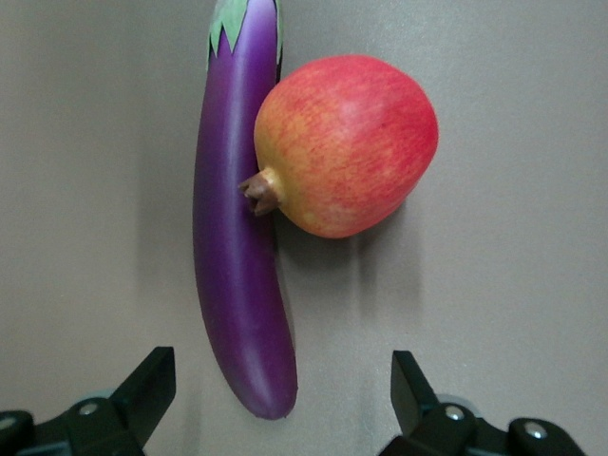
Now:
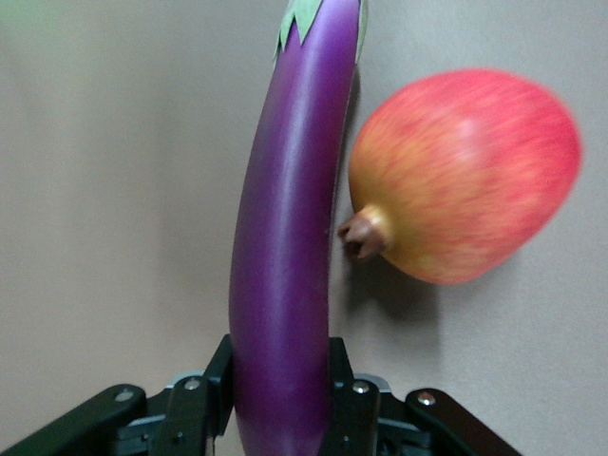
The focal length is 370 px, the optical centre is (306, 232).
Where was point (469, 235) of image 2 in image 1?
[339, 197]
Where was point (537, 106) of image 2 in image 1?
[402, 96]
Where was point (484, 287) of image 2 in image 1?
[372, 242]
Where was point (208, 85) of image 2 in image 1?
[138, 34]
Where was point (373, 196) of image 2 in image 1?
[270, 160]
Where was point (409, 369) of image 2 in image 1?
[306, 306]
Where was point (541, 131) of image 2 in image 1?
[401, 117]
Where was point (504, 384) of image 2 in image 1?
[379, 319]
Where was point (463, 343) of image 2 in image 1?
[350, 287]
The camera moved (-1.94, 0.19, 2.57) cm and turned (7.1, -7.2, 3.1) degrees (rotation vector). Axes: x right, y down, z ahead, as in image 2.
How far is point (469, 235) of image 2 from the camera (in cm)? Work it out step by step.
Match in image 1: (339, 197)
Lens distortion: small
With the camera's turn undone = (339, 197) rotated by (-7.1, 7.2, -3.1) degrees = (386, 240)
Disparity in x = 386 - 469 = -83 px
Pixels from centre = 386 - 306 = 80 px
Depth = (focal length * move right - pixels from centre * move ahead) / disparity = (370 * (-1.94) - 80 * 2.57) / (-83) = (-717.8 - 205.6) / (-83) = -923.4 / (-83) = 11.1 cm
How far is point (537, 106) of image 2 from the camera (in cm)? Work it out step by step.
Match in image 1: (402, 96)
Lens distortion: small
With the camera's turn undone = (402, 96) rotated by (-7.1, 7.2, -3.1) degrees = (442, 136)
Disparity in x = 442 - 537 = -95 px
Pixels from centre = 442 - 306 = 136 px
Depth = (focal length * move right - pixels from centre * move ahead) / disparity = (370 * (-1.94) - 136 * 2.57) / (-95) = (-717.8 - 349.52) / (-95) = -1067.32 / (-95) = 11.2 cm
